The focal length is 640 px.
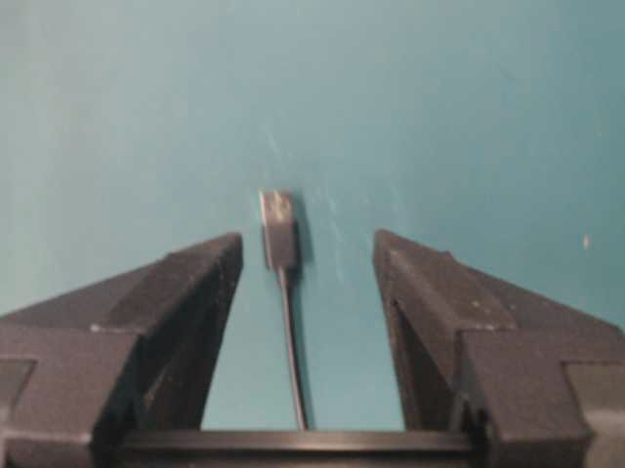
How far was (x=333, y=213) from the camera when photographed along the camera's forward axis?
24.2 cm

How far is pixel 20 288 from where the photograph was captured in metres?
0.246

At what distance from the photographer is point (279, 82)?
0.252 metres

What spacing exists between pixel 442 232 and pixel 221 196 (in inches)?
3.38

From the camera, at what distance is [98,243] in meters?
0.247

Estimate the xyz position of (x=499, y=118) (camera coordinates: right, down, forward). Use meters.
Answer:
(0.075, -0.049, 0.249)

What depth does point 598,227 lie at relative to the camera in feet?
0.780

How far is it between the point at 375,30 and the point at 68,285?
15.8cm

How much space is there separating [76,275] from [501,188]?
16.7cm

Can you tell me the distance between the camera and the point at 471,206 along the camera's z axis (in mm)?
241

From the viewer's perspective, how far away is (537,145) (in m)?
0.245

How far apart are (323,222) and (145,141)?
0.079 metres

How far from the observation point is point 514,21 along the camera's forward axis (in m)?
0.258

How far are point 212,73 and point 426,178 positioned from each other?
0.096 metres

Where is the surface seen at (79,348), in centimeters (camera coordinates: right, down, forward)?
(-2.8, 1.3, 7.7)

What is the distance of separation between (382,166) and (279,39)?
0.221ft

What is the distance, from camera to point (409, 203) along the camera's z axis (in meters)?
0.241

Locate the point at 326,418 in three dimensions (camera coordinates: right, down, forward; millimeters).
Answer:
(7, 64, 231)
